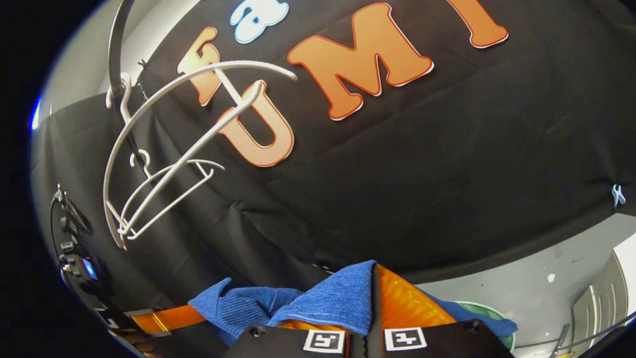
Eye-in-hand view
Estimate, in the real 3D scene, the distance from point column 383, row 15 to point column 387, row 315. Round it. Reply in plain English. 79 cm or so.
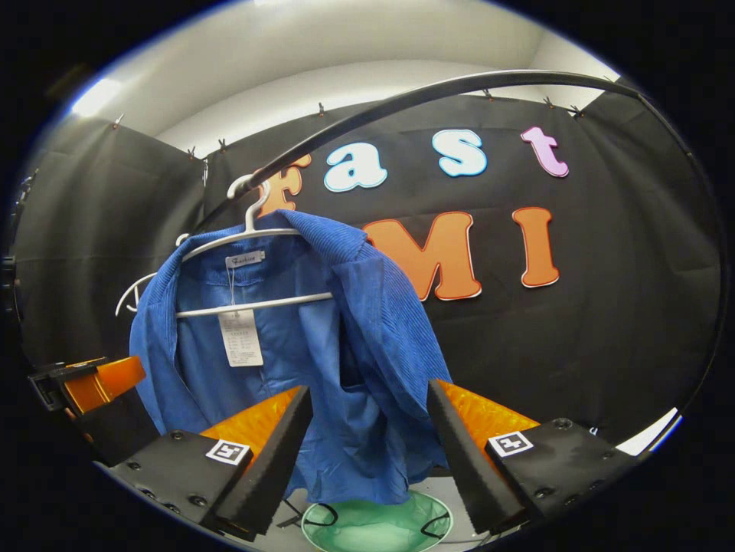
Estimate, in the real 3D scene, the distance from point column 174, row 409 to point column 527, row 359. Round it. Reply in plain English. 106 cm or so.
